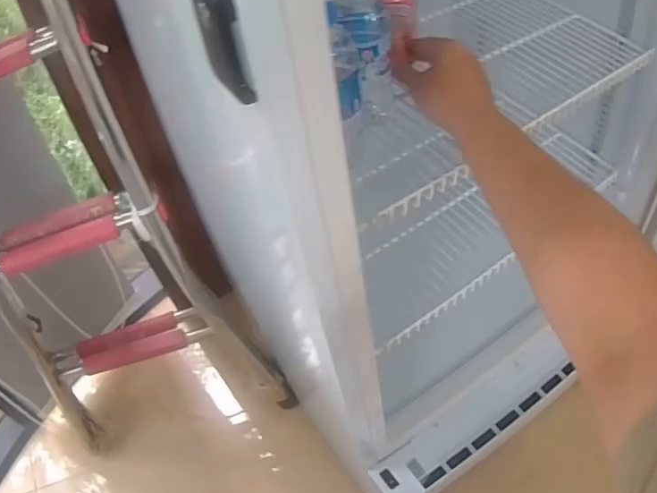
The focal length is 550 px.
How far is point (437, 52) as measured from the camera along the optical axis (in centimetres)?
52.3

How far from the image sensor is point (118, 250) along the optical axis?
160.4cm

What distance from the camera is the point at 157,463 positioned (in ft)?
3.96

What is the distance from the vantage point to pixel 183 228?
114.4 centimetres

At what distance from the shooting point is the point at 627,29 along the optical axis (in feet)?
2.06

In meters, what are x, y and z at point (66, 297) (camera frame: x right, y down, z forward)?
(-0.657, 0.132, 1.265)

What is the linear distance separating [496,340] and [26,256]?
0.78 meters

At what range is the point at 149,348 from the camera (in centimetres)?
102.0

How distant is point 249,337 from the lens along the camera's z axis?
47.95 inches

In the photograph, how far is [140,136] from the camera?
97.3cm

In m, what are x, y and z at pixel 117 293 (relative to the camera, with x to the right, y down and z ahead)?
(-0.519, 0.119, 1.281)

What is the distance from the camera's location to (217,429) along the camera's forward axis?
48.28 inches

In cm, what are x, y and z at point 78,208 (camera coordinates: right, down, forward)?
(-41.0, -5.7, 83.3)
